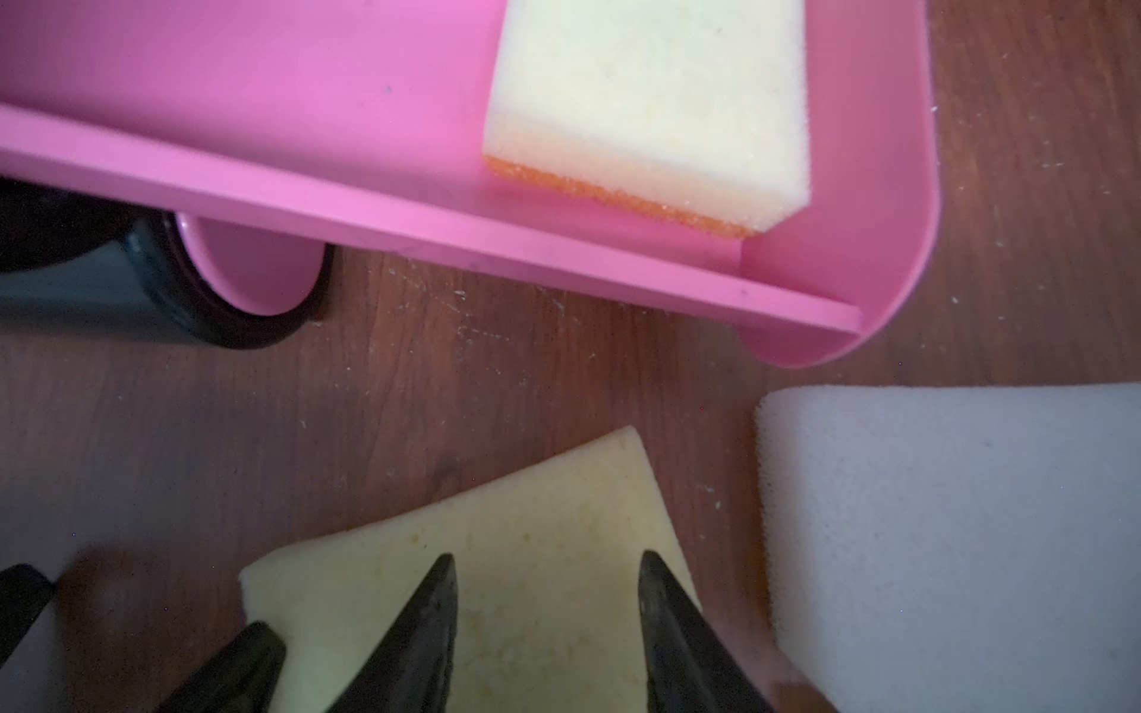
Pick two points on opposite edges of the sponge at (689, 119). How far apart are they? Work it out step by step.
Real span ~ 7.2 cm
Edges: (486, 119), (807, 119)
Apparent span = 807 - 486 = 321 px
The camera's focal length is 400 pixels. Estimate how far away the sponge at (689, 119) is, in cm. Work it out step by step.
Depth = focal length * real span / apparent span = 400 * 7.2 / 321 = 9.0 cm
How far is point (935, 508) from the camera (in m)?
0.098
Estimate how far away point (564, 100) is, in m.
0.080
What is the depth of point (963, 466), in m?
0.101
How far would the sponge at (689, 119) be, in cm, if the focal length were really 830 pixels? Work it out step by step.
Depth = focal length * real span / apparent span = 830 * 7.2 / 321 = 18.6 cm
